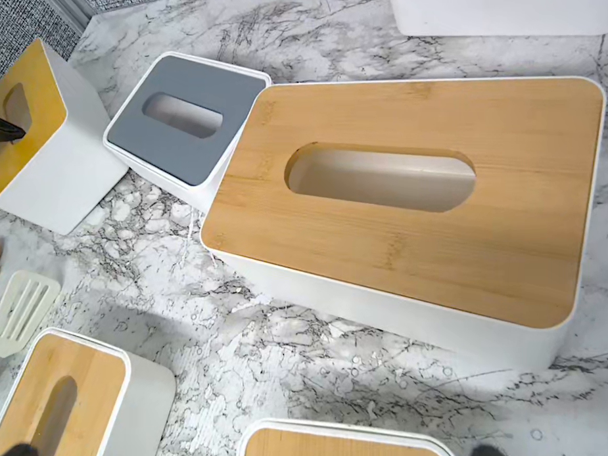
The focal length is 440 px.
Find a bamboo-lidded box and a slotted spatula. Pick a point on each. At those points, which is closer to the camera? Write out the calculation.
Bamboo-lidded box: at (476, 205), depth ≈ 22.4 cm
Slotted spatula: at (33, 292), depth ≈ 51.6 cm
Comparison: 22.4 < 51.6
Closer to the camera: bamboo-lidded box
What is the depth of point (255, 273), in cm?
30.4
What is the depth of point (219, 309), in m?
0.394
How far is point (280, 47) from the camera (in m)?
0.513
